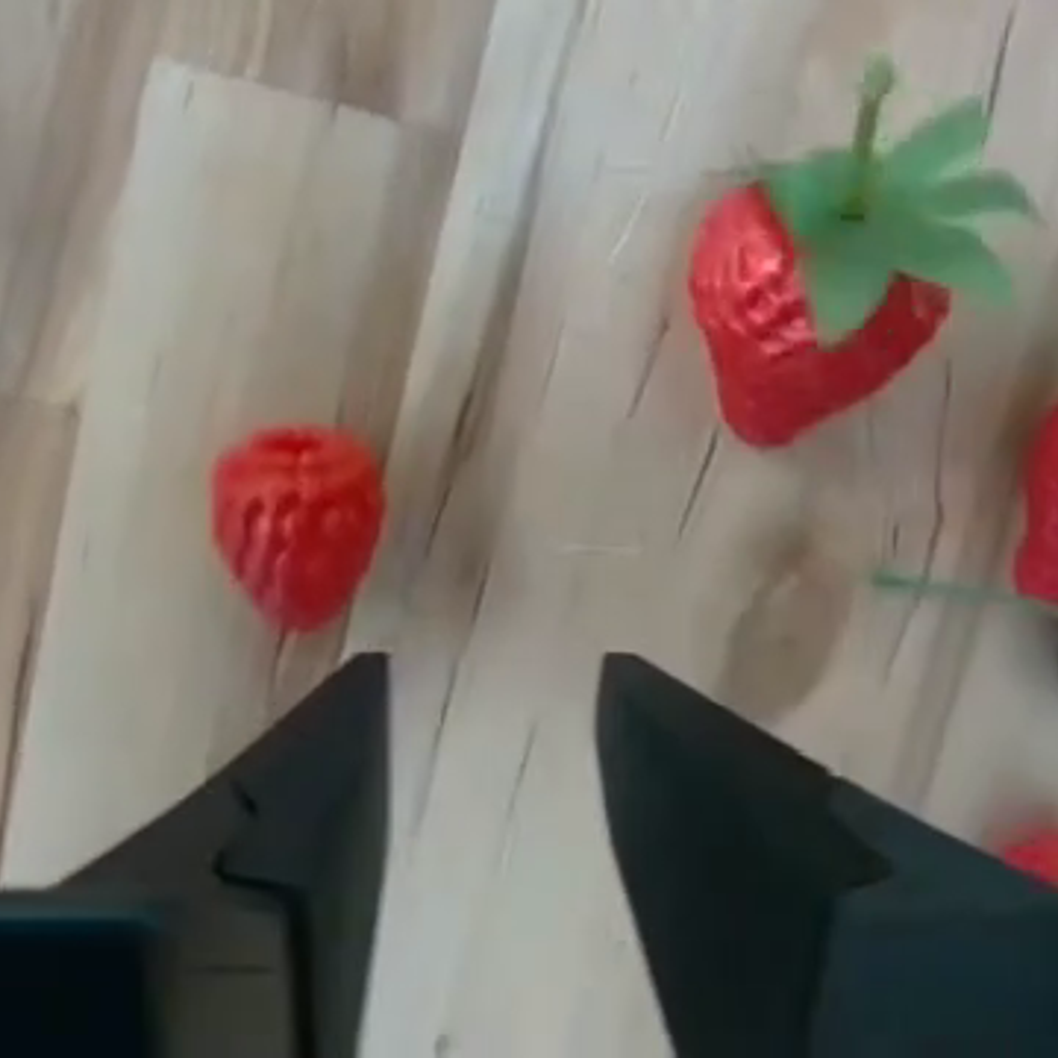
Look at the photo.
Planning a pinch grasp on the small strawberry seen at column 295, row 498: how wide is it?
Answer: 2.2 centimeters
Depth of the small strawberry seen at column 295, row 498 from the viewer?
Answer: 12.1 centimeters
